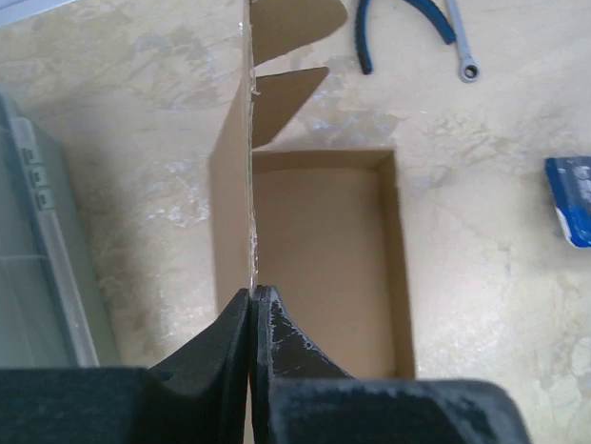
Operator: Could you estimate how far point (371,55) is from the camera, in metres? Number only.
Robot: 0.471
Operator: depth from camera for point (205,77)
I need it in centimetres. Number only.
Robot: 45.8
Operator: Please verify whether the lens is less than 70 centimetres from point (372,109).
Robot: Yes
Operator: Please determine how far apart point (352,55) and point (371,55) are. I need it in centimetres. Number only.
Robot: 2.2
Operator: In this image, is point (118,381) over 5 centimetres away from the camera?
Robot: No
